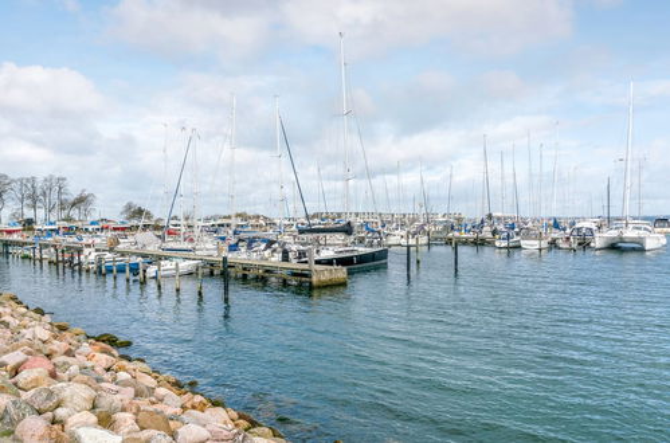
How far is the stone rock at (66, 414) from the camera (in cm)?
756.4
